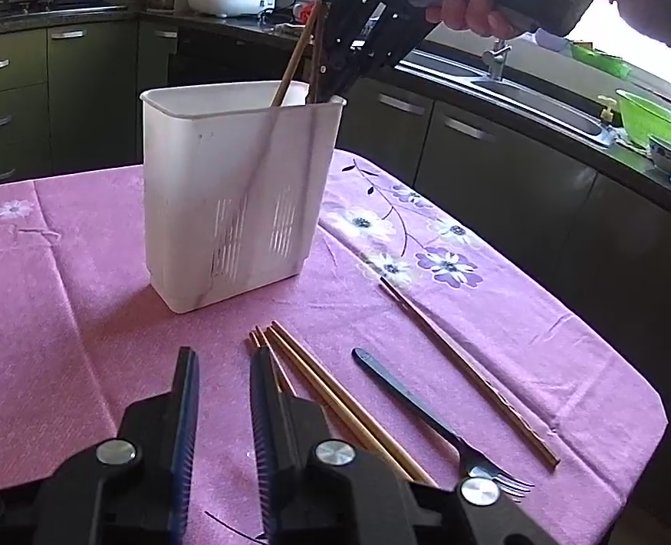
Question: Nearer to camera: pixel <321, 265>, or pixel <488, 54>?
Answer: pixel <321, 265>

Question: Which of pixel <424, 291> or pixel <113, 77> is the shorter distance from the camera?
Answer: pixel <424, 291>

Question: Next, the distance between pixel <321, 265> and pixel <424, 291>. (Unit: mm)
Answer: 100 millimetres

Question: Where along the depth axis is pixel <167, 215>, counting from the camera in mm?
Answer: 293 millimetres

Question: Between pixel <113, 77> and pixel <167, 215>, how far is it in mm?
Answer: 1690 millimetres

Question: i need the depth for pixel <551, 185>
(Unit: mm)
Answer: 915 millimetres

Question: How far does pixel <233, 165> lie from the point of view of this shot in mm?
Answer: 294 millimetres

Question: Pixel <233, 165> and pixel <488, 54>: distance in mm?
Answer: 1210 millimetres

